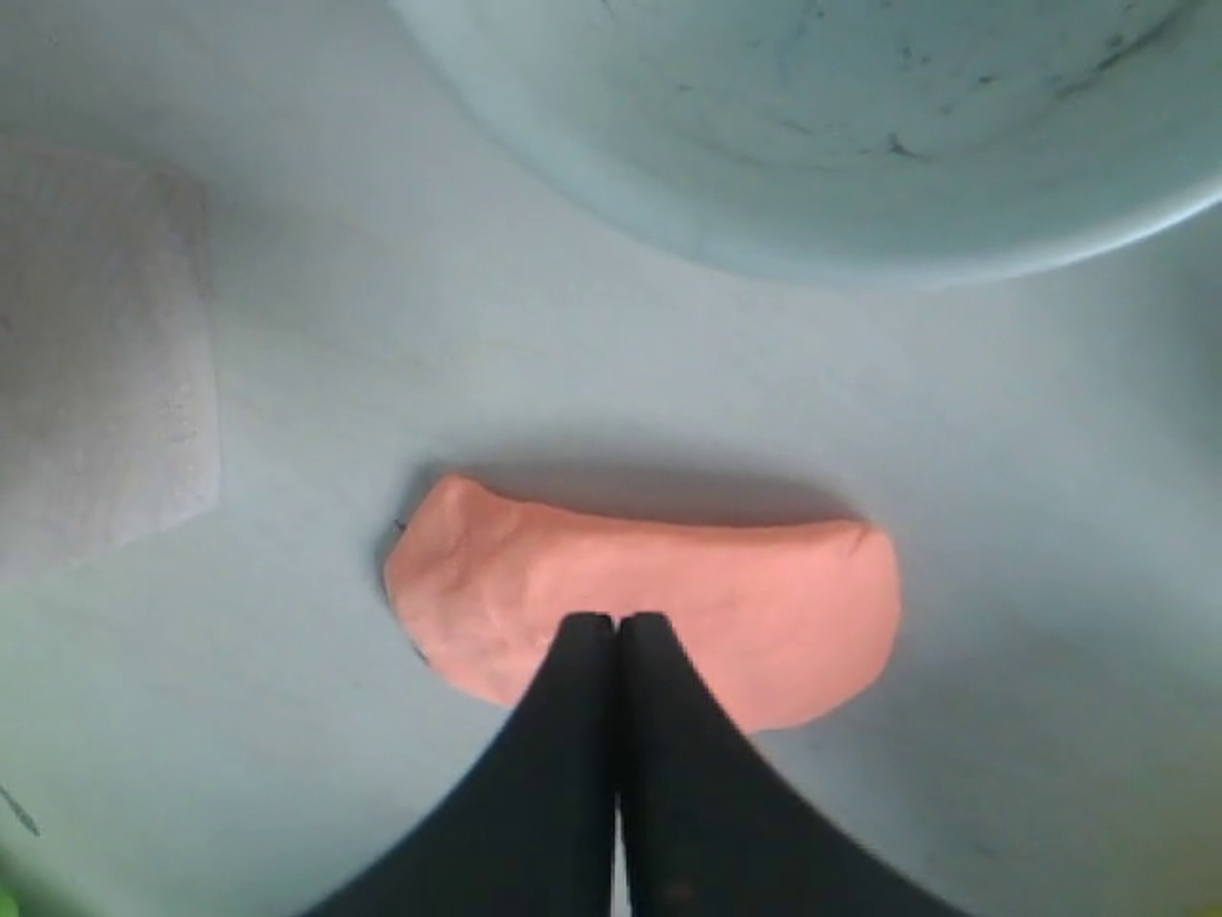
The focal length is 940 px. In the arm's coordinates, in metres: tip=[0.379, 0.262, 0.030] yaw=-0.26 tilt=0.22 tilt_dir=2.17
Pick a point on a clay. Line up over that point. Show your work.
Clay: pixel (762, 581)
Where the gripper would land: (653, 573)
Error right in the image ≈ 0.018 m
Error up in the image ≈ 0.000 m
Image right, in the arm's axes = (cos(yaw), sin(yaw)) = (cos(-0.26), sin(-0.26)) = (0.966, -0.257)
Image up, in the arm's axes = (-sin(yaw), cos(yaw)) = (0.257, 0.966)
Move = error right × image right + error up × image up = 0.018 × (0.966, -0.257) + 0.000 × (0.257, 0.966) = (0.017, -0.005) m
New position = tip + move = (0.379, 0.262) + (0.017, -0.005) = (0.396, 0.257) m
Length of the move = √(0.017² + (-0.005)²) = 0.018 m
Already lined up (within 0.02 m)? 0.018 < 0.02, so yes
